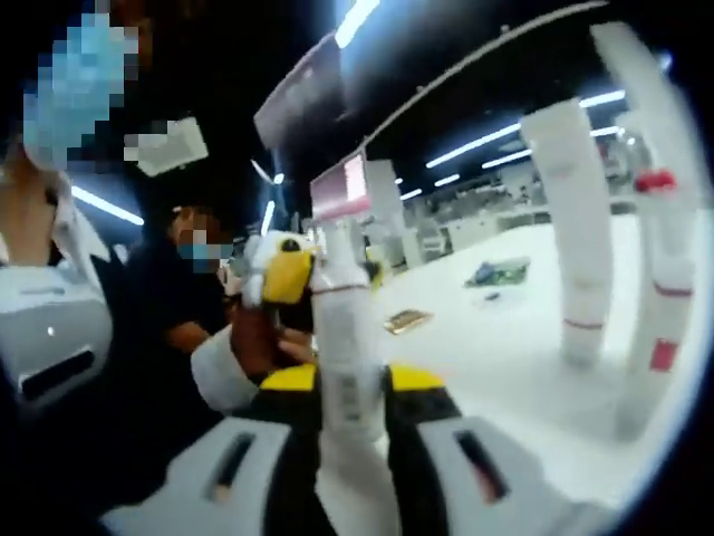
Q1. Point (431, 255): less than 300 inches from camera?
A1. Yes

Q2. Could you estimate how far point (288, 113) is from the camera? I need it in inches.
A2. 31 inches

Q3. Say whether point (393, 109) is located less than 75 inches from the camera that shot this.
A3. No

Q4. Which sits further from the lens, point (366, 306) or point (358, 214)?
A4. Point (358, 214)

Q5. depth from camera for point (471, 256)
I need it in inches.
A5. 25 inches

Q6. From this vantage point, how far off is point (481, 355)? I need it in inches.
A6. 7 inches

